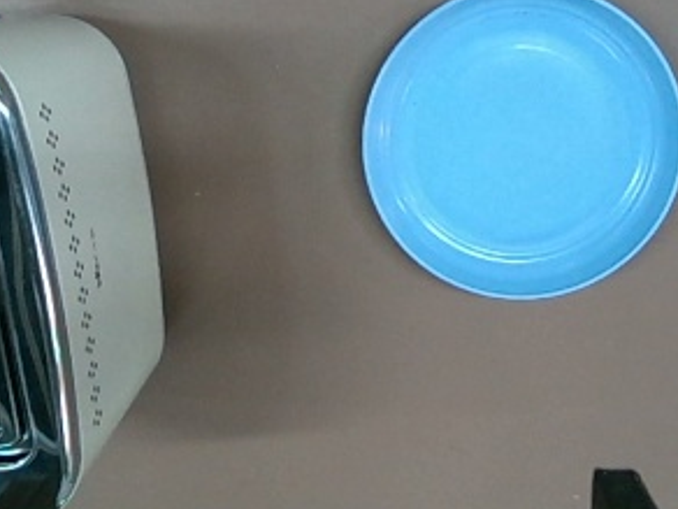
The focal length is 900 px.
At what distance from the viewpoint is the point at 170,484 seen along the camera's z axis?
0.66m

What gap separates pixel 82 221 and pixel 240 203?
14.7cm

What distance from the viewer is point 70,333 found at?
445 millimetres

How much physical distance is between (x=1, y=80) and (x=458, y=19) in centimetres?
26.7

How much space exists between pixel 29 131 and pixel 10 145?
12 mm

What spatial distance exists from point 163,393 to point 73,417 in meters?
0.19

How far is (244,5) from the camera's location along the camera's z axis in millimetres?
553

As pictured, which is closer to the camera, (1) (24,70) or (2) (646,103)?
(1) (24,70)

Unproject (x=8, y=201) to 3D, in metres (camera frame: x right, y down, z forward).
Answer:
(-0.148, -0.025, 0.411)

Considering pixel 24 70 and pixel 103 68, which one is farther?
pixel 103 68

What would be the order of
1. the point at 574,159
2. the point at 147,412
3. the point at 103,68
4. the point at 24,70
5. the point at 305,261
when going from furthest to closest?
1. the point at 147,412
2. the point at 305,261
3. the point at 574,159
4. the point at 103,68
5. the point at 24,70

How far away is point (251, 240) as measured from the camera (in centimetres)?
59.9

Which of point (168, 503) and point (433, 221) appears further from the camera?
point (168, 503)

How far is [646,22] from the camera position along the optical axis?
1.769ft

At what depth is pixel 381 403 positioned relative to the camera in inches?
24.73

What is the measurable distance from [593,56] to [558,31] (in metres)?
0.03

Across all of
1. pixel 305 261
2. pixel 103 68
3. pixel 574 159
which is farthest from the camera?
pixel 305 261

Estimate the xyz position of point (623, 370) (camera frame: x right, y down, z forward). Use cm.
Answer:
(19.2, 7.8, 60.9)

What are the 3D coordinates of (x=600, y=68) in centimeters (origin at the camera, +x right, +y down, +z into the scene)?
(16.2, -11.5, 54.0)

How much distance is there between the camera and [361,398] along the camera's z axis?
62.8 centimetres

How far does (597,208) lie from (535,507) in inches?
8.69

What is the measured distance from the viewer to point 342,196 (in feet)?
1.92

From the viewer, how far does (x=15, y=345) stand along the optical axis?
17.03 inches
